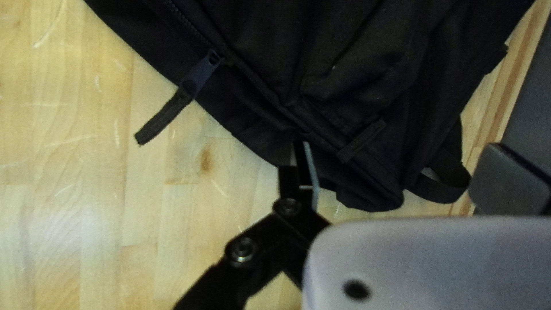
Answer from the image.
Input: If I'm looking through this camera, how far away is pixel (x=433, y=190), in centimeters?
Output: Maybe 32.1 cm.
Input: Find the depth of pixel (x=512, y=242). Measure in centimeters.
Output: It's roughly 7.4 cm from the lens.
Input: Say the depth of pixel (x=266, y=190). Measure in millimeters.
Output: Roughly 297 mm from the viewpoint.
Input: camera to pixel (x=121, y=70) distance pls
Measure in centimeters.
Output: It's about 21.0 cm away.
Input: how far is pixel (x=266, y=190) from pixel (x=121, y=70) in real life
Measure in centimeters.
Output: About 16.3 cm, straight-line.
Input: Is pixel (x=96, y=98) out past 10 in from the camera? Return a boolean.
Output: false
